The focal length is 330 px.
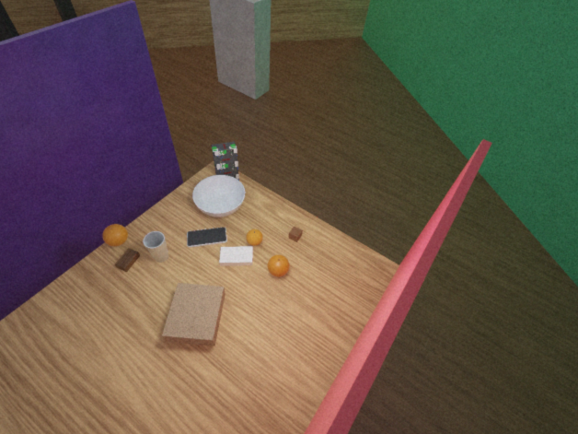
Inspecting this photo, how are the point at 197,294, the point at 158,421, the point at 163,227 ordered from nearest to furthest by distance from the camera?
the point at 158,421 → the point at 197,294 → the point at 163,227

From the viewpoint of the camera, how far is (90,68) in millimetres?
1127

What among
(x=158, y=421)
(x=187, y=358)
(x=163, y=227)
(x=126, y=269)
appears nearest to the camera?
(x=158, y=421)

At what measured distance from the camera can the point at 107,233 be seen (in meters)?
1.097

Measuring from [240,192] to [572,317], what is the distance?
2.246m

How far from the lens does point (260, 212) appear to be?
128.2cm

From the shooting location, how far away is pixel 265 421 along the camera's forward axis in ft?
2.809

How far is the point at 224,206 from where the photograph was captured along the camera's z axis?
128.1 centimetres

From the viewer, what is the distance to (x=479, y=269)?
2.236m

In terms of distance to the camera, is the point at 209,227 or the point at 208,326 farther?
the point at 209,227

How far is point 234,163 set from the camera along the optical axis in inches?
50.35

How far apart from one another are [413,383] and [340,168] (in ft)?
5.451

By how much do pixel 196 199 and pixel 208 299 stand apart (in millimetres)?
409

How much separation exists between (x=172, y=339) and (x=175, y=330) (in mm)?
32

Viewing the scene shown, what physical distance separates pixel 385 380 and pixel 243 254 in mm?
1188

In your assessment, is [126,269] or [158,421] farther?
[126,269]

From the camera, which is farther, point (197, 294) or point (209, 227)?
point (209, 227)

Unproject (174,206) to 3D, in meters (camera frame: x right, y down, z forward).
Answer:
(-0.443, -0.039, 1.270)

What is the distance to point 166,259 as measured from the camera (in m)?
1.120

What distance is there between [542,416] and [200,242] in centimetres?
196.4

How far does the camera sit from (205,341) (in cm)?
93.2

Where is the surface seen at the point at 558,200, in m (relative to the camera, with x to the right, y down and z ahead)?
(1.833, -0.113, 2.232)

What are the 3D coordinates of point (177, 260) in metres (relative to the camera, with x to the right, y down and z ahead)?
(-0.384, 0.149, 1.129)
